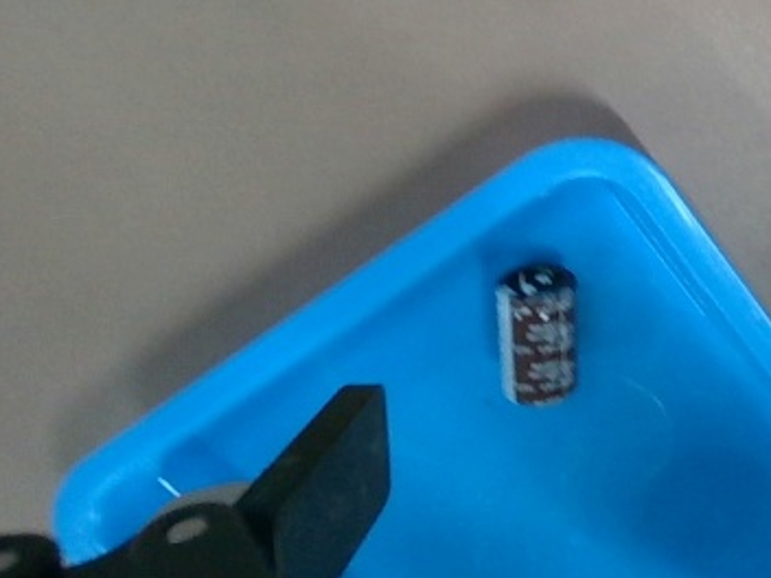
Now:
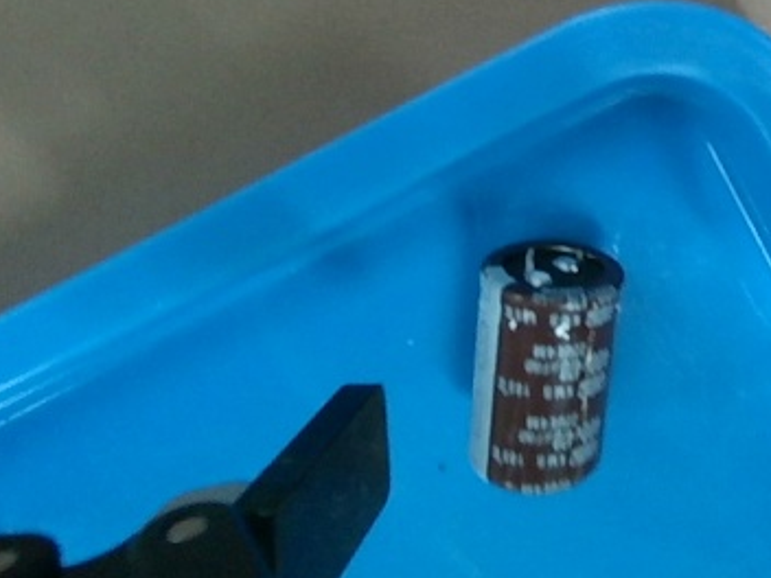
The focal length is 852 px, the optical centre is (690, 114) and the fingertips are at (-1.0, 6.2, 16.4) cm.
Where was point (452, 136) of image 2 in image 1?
[473, 227]
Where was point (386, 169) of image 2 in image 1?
[441, 248]
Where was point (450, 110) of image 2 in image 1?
[470, 214]
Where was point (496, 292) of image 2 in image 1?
[505, 299]
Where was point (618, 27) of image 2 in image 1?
[551, 154]
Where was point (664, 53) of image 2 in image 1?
[579, 165]
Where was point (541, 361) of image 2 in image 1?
[535, 333]
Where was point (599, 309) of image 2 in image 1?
[563, 302]
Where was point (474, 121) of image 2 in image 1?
[483, 218]
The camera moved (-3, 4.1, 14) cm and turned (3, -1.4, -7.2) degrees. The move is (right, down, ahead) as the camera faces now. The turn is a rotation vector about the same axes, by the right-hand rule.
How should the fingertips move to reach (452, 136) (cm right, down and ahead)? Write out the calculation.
In image 1: (473, 227)
Lens distortion: small
Without the rotation = (473, 227) rotated by (-3, 1.4, 7.2) degrees = (478, 245)
Parallax in y = 245 − 136 = 109 px
Pixels from centre = 245 − 114 = 131 px
Depth = (focal length × move down − pixels from centre × move ahead) ÷ parallax = (852 × 4.1 − 131 × 14) ÷ 109 = (3493.2 − 1834) ÷ 109 = 1659.2 ÷ 109 = 15.2 cm
Right of the camera = (x − centre x) × depth ÷ focal length = (452 − 690) × 15.2 ÷ 852 = -4.2 cm
Down from the camera = (y − centre y) × depth ÷ focal length = (136 − 114) × 15.2 ÷ 852 = 0.4 cm
Offset = (right, down, depth) − fingertips = (-4.2, 0.4, 15.2) − (-1.0, 6.2, 16.4) = (-3.2, -5.8, -1.2) cm
Between the fingers? no
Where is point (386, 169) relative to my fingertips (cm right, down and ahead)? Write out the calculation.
In image 1: (441, 248)
Lens distortion: small
Without the rotation = (441, 248) rotated by (-3, 1.4, 7.2) degrees = (444, 262)
Parallax in y = 262 − 169 = 93 px
Pixels from centre = 262 − 114 = 148 px
Depth = (focal length × move down − pixels from centre × move ahead) ÷ parallax = (852 × 4.1 − 148 × 14) ÷ 93 = (3493.2 − 2072) ÷ 93 = 1421.2 ÷ 93 = 15.3 cm
Right of the camera = (x − centre x) × depth ÷ focal length = (386 − 690) × 15.3 ÷ 852 = -5.5 cm
Down from the camera = (y − centre y) × depth ÷ focal length = (169 − 114) × 15.3 ÷ 852 = 1.0 cm
Offset = (right, down, depth) − fingertips = (-5.5, 1.0, 15.3) − (-1.0, 6.2, 16.4) = (-4.5, -5.2, -1.1) cm
Between the fingers? no
